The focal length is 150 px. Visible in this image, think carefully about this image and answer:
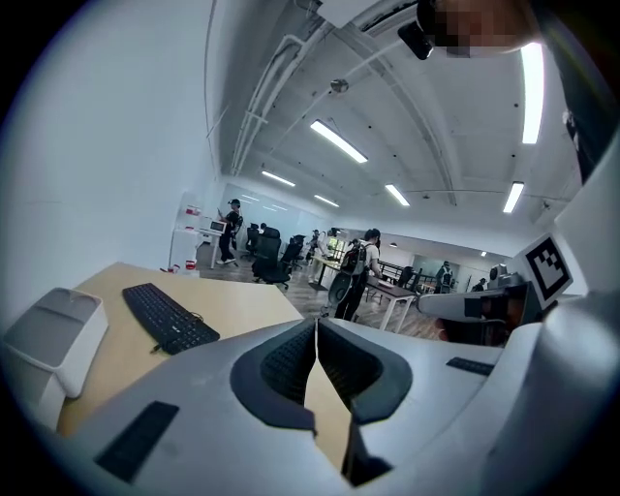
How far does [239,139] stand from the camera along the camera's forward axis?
2.306m

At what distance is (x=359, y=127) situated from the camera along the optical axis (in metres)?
2.384

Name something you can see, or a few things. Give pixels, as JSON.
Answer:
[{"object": "keyboard", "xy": [170, 318]}]

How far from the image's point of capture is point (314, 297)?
2.848 m

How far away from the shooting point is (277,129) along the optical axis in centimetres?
306.3

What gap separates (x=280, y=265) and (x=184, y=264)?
1.571m

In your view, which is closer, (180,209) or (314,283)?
(180,209)

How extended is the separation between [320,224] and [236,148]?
3.876 metres

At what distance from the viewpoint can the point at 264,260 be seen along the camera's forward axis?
231.8 centimetres

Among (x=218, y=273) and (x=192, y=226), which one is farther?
(x=218, y=273)

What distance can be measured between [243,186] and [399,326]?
219.44 inches

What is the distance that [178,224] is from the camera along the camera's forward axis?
4.498 feet

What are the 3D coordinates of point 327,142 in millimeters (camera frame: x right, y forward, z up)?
(372, 3199, 2593)

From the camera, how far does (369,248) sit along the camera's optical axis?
1.791 m

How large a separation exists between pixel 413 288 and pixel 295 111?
571.0cm

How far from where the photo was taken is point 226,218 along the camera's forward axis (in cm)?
299.5

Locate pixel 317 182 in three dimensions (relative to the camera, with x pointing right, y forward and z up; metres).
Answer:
(0.165, 5.323, 2.453)

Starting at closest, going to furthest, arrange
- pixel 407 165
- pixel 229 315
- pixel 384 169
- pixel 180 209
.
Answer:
1. pixel 229 315
2. pixel 180 209
3. pixel 407 165
4. pixel 384 169
